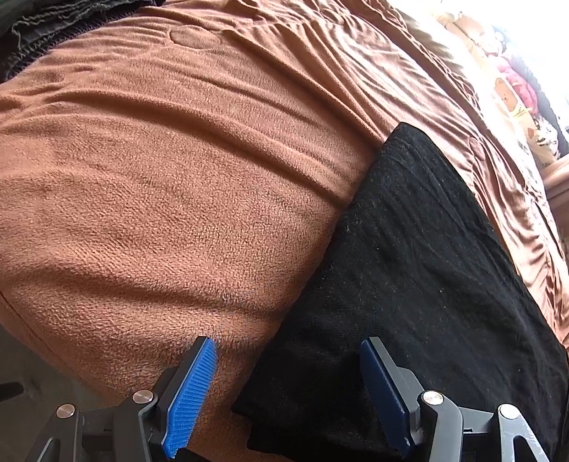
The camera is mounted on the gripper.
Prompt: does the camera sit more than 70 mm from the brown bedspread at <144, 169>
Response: yes

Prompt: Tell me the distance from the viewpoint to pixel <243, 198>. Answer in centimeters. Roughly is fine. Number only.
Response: 16

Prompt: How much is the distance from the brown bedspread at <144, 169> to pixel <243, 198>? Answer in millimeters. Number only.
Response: 60

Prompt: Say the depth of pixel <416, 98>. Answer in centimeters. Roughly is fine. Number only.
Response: 44

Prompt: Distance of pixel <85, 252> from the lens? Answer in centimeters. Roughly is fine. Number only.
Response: 11

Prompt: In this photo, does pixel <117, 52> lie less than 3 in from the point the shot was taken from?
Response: no

